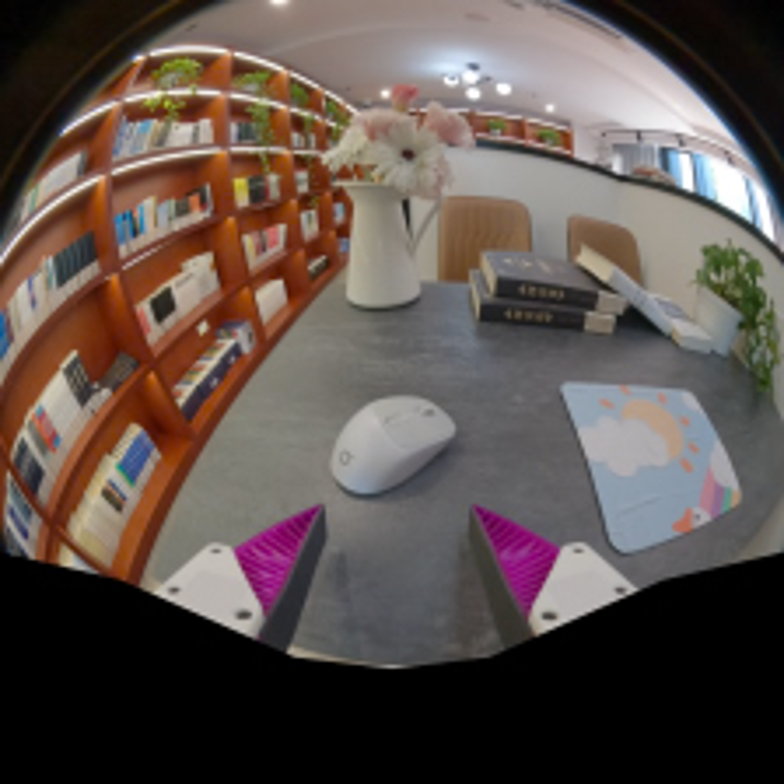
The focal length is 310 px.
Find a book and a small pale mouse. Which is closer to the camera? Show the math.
Book: pixel (509, 274), depth ≈ 40.9 cm
Small pale mouse: pixel (386, 439), depth ≈ 22.0 cm
Depths: 22.0 < 40.9
Closer to the camera: small pale mouse
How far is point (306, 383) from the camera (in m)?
0.34
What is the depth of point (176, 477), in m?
1.04
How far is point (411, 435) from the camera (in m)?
0.23
